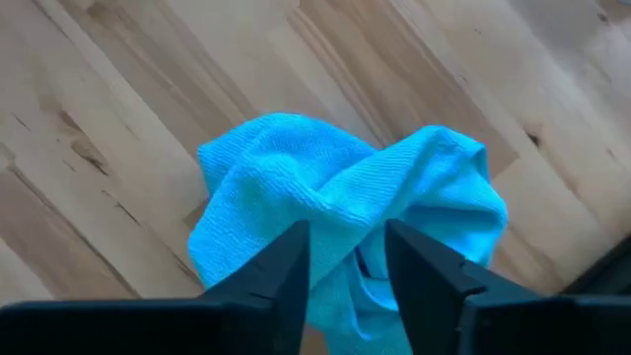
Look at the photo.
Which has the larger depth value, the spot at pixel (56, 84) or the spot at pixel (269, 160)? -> The spot at pixel (56, 84)
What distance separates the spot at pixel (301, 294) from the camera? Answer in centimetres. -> ~8.3 centimetres
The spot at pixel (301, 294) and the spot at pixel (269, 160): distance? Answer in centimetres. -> ~9.0 centimetres
